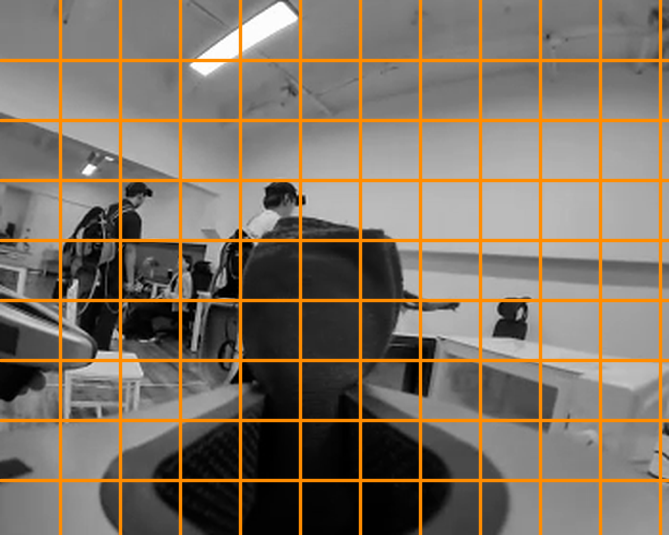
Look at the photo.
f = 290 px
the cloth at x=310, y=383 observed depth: 0.10 metres
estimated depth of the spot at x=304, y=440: 0.10 metres
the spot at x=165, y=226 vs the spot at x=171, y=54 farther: the spot at x=165, y=226
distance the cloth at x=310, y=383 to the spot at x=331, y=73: 3.32 metres
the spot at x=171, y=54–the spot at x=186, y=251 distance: 2.69 metres
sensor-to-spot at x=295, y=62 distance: 2.50 metres
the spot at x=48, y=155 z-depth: 3.00 metres
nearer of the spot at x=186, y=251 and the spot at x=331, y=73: the spot at x=331, y=73
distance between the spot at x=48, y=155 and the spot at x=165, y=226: 2.25 metres
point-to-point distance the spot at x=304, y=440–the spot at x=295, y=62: 3.25 metres
